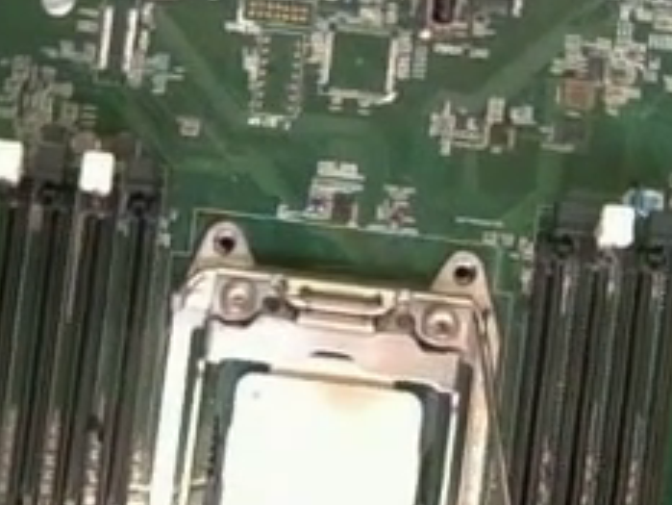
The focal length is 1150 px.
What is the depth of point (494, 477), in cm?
26.3
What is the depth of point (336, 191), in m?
0.267
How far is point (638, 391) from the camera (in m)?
0.261
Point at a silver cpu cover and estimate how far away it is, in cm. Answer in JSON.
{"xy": [327, 402], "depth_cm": 25.8}
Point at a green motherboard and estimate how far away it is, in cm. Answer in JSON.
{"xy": [390, 70], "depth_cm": 26.8}
